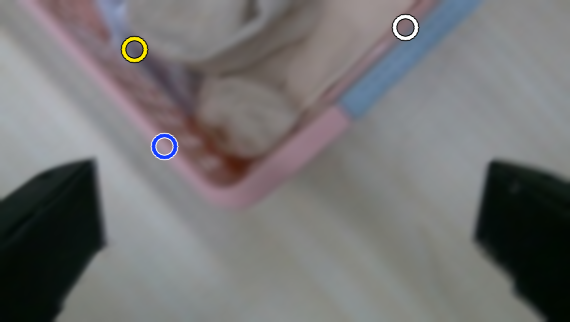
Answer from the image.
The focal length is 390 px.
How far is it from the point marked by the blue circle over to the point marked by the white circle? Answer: About 5.1 inches
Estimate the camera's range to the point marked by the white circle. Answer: About 7.6 inches
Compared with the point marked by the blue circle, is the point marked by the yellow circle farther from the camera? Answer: Yes
